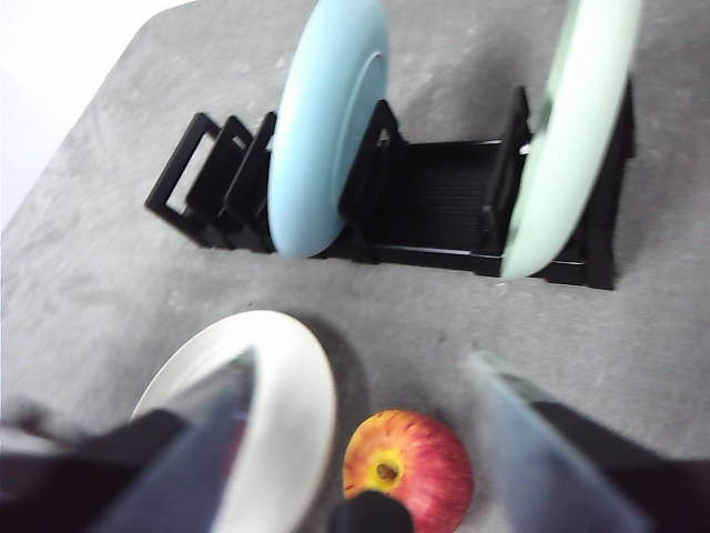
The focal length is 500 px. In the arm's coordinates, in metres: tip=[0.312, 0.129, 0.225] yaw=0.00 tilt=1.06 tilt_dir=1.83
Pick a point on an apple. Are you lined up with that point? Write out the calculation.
Apple: at (416, 468)
Where the gripper would land if lowered straight down: (510, 511)
Offset right in the picture ≈ -0.035 m
Offset up in the picture ≈ 0.012 m
Picture right, in the arm's axes = (cos(yaw), sin(yaw)) = (cos(0.00), sin(0.00)) = (1.000, 0.000)
Picture up, in the arm's axes = (-sin(yaw), cos(yaw)) = (0.000, 1.000)
Move = offset right × picture right + offset up × picture up = -0.035 × (1.000, 0.000) + 0.012 × (0.000, 1.000) = (-0.035, 0.012) m
Goal = tip + move = (0.312, 0.129) + (-0.035, 0.012) = (0.277, 0.141) m
Length of the move = √((-0.035)² + 0.012²) = 0.037 m
Lined up (within 0.02 m)? 0.037 ≥ 0.02, so no
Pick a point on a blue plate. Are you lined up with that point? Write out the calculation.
Blue plate: at (328, 122)
Where the gripper would land if lowered straight down: (510, 511)
Offset right in the picture ≈ -0.046 m
Offset up in the picture ≈ 0.182 m
Picture right, in the arm's axes = (cos(yaw), sin(yaw)) = (cos(0.00), sin(0.00)) = (1.000, 0.000)
Picture up, in the arm's axes = (-sin(yaw), cos(yaw)) = (0.000, 1.000)
Move = offset right × picture right + offset up × picture up = -0.046 × (1.000, 0.000) + 0.182 × (0.000, 1.000) = (-0.046, 0.182) m
Goal = tip + move = (0.312, 0.129) + (-0.046, 0.182) = (0.266, 0.311) m
Length of the move = √((-0.046)² + 0.182²) = 0.188 m
Lined up (within 0.02 m)? 0.188 ≥ 0.02, so no
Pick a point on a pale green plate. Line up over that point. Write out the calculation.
Pale green plate: at (567, 133)
Where the gripper would land if lowered straight down: (510, 511)
Offset right in the picture ≈ 0.071 m
Offset up in the picture ≈ 0.111 m
Picture right, in the arm's axes = (cos(yaw), sin(yaw)) = (cos(0.00), sin(0.00)) = (1.000, 0.000)
Picture up, in the arm's axes = (-sin(yaw), cos(yaw)) = (0.000, 1.000)
Move = offset right × picture right + offset up × picture up = 0.071 × (1.000, 0.000) + 0.111 × (0.000, 1.000) = (0.071, 0.111) m
Goal = tip + move = (0.312, 0.129) + (0.071, 0.111) = (0.383, 0.240) m
Length of the move = √(0.071² + 0.111²) = 0.132 m
Lined up before moving (within 0.02 m)? 0.132 ≥ 0.02, so no
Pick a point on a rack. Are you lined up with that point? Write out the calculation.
Rack: at (432, 211)
Where the gripper would land if lowered straight down: (510, 511)
Offset right in the picture ≈ -0.024 m
Offset up in the picture ≈ 0.225 m
Picture right, in the arm's axes = (cos(yaw), sin(yaw)) = (cos(0.00), sin(0.00)) = (1.000, 0.000)
Picture up, in the arm's axes = (-sin(yaw), cos(yaw)) = (0.000, 1.000)
Move = offset right × picture right + offset up × picture up = -0.024 × (1.000, 0.000) + 0.225 × (0.000, 1.000) = (-0.024, 0.225) m
Goal = tip + move = (0.312, 0.129) + (-0.024, 0.225) = (0.288, 0.354) m
Length of the move = √((-0.024)² + 0.225²) = 0.226 m
Lined up (within 0.02 m)? 0.226 ≥ 0.02, so no
